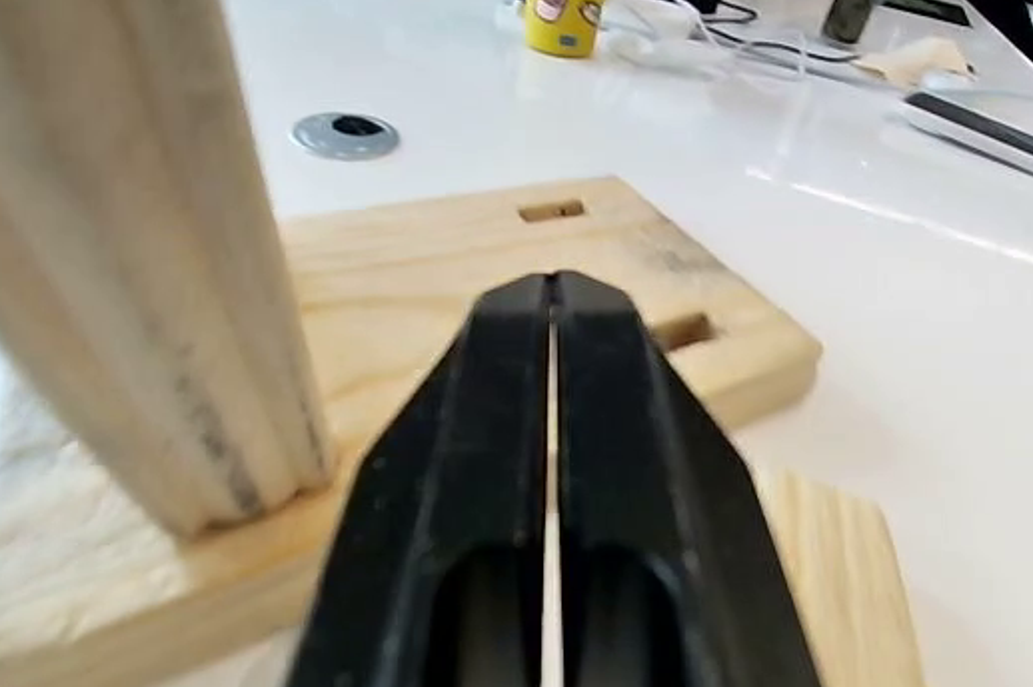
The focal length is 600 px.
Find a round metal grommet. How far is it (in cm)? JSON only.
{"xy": [340, 136], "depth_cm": 34.1}
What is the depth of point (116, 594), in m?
0.117
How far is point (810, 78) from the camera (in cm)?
62.2
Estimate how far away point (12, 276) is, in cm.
7.6
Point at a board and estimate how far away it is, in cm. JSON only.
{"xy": [100, 606], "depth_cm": 11.5}
